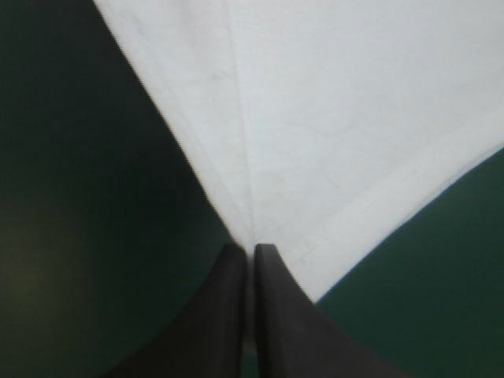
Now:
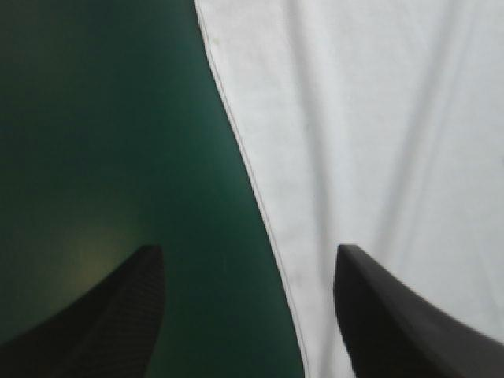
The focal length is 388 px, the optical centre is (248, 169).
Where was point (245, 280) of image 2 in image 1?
out of view
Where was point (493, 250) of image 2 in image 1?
out of view
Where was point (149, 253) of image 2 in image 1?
on the gripper
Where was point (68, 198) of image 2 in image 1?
out of view
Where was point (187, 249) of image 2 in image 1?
out of view
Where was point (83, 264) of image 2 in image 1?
out of view
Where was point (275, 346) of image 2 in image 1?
out of view
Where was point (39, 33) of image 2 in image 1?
out of view
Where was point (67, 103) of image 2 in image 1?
out of view
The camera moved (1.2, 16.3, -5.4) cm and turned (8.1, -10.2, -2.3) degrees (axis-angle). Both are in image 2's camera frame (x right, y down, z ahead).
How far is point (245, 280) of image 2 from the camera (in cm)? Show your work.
In image 1: out of view, so can't triangulate
Depth by eye ≈ 27.7 cm
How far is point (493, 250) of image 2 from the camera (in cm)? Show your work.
In image 1: out of view, so can't triangulate
Depth by eye ≈ 27.6 cm
